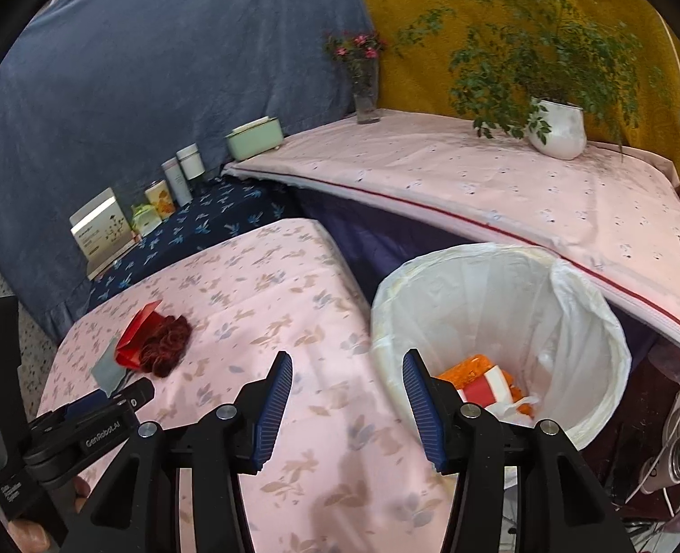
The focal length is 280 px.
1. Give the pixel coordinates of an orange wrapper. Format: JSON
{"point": [469, 367]}
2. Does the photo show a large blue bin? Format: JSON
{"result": false}
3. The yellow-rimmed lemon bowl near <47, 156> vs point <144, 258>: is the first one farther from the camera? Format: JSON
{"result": null}
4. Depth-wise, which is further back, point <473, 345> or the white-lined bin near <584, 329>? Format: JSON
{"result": "point <473, 345>"}
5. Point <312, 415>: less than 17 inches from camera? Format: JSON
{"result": true}
